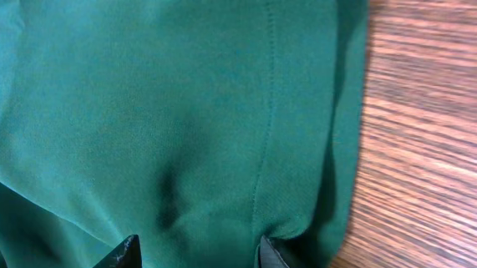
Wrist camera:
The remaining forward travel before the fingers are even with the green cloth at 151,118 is 0.037 metres.
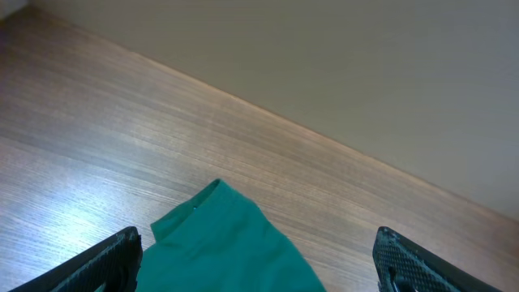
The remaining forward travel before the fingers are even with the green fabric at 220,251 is 0.225 metres.
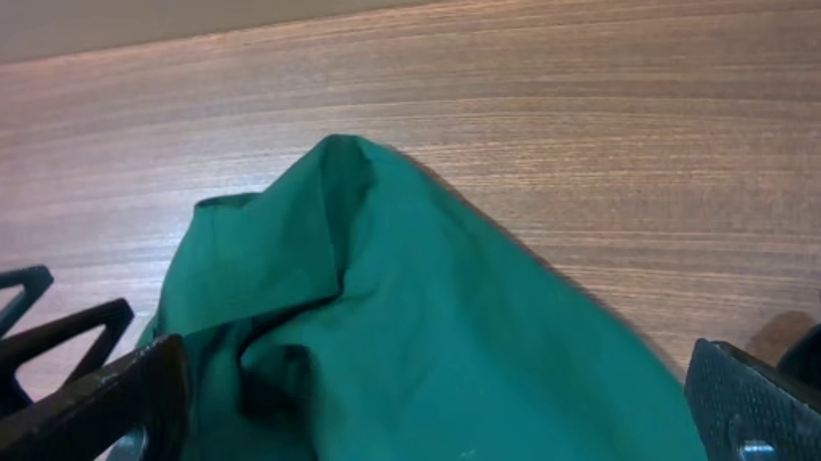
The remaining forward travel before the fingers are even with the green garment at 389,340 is 0.193 metres.
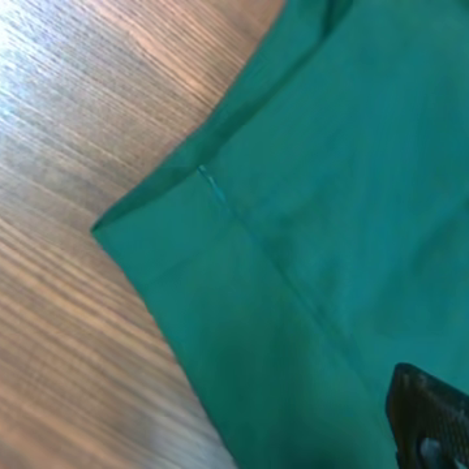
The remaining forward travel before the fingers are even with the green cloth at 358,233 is 0.174 metres.
